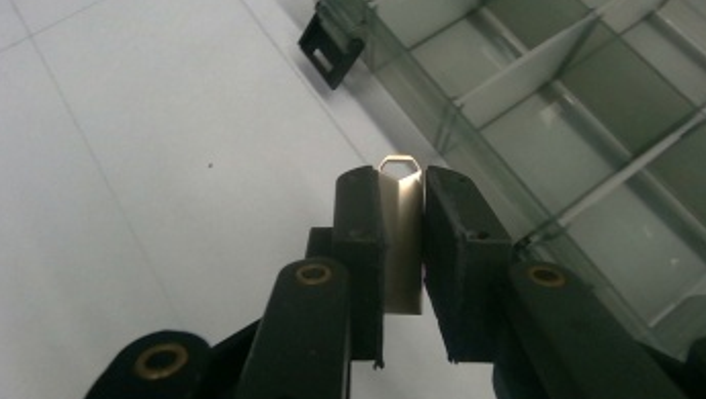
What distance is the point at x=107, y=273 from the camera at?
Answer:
Depth: 17.3 cm.
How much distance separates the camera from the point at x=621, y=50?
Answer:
The camera is 14.9 cm from the point at x=621, y=50.
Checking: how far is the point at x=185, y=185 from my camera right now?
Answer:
Approximately 18.2 cm.
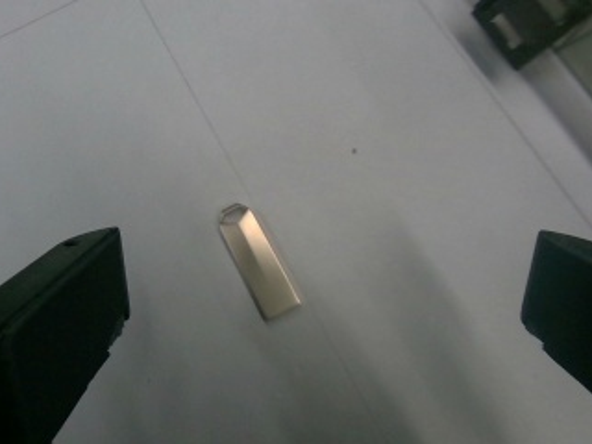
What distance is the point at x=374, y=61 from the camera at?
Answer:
Depth: 14.7 cm.
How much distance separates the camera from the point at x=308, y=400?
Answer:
The camera is 12.4 cm from the point at x=308, y=400.
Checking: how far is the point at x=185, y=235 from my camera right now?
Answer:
Approximately 13.5 cm.
